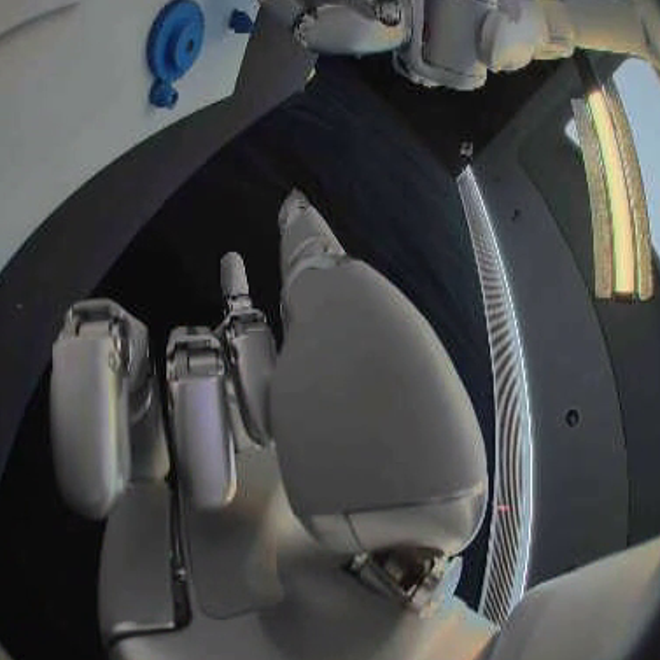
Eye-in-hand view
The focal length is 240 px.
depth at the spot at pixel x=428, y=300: 1.182 meters
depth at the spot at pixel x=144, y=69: 0.099 meters
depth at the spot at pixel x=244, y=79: 0.261 meters
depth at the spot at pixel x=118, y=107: 0.098 meters
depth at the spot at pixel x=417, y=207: 1.439 meters
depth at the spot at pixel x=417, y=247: 1.275 meters
